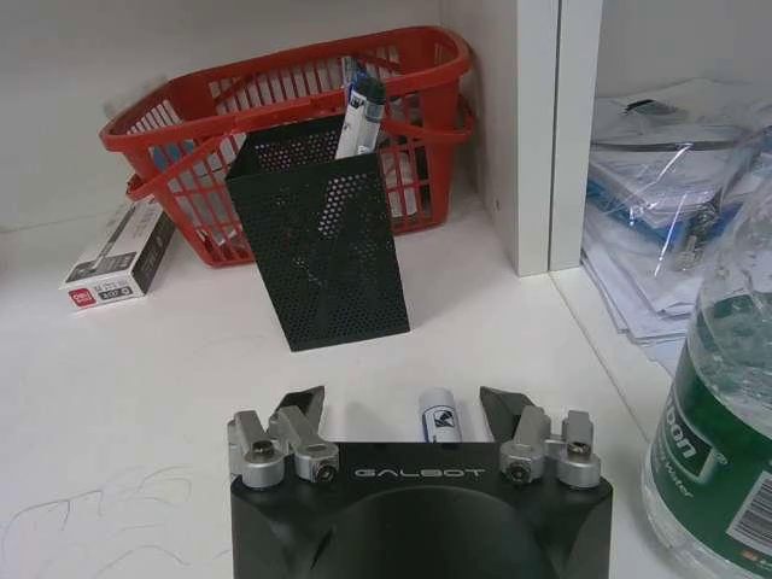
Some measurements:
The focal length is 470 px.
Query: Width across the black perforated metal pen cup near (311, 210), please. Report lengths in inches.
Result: 2.8 inches
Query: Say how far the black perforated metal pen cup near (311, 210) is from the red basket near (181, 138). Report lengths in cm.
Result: 11.9 centimetres
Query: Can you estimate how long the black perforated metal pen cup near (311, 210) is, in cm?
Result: 12.8 centimetres
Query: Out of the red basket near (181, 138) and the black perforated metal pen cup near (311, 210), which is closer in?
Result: the black perforated metal pen cup
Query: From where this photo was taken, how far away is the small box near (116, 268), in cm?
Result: 35.7 centimetres
